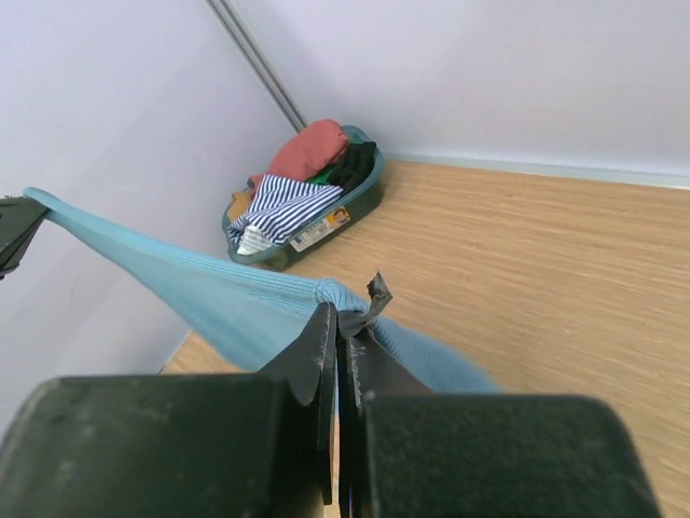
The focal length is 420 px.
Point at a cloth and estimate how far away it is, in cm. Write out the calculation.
Location: (321, 140)
Opposite edges: (279, 175), (341, 128)
Size in pixels = √((341 - 279)² + (175 - 128)²) = 78 px
Actual size ≈ 16.0 cm
Depth = focal length × actual size / size in pixels = 420 × 16.0 / 78 = 86.2 cm
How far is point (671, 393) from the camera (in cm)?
46.0
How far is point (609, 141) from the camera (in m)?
0.62
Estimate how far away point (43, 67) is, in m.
0.67
